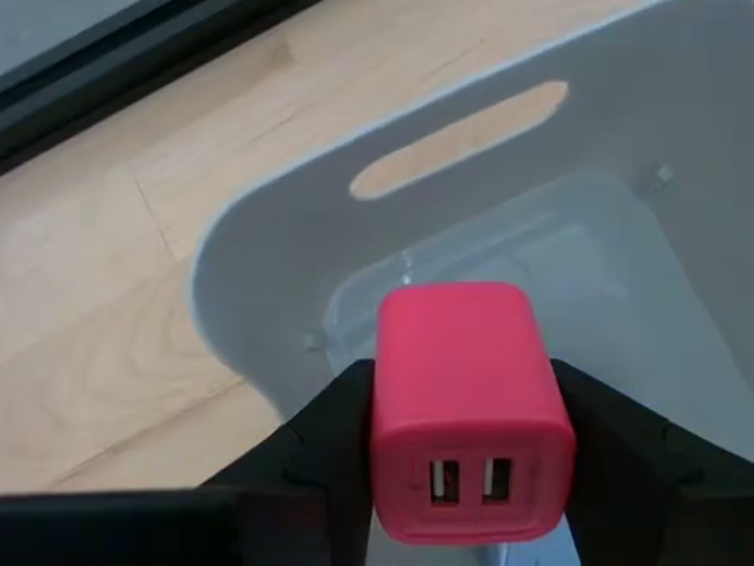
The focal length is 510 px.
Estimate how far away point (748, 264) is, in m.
0.14
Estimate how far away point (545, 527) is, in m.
0.08
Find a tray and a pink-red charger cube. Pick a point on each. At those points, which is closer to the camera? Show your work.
Tray: at (720, 205), depth ≈ 14.1 cm
Pink-red charger cube: at (472, 417), depth ≈ 7.5 cm
Compare the depths: 7.5 < 14.1
Closer to the camera: pink-red charger cube
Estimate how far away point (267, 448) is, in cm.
6.8
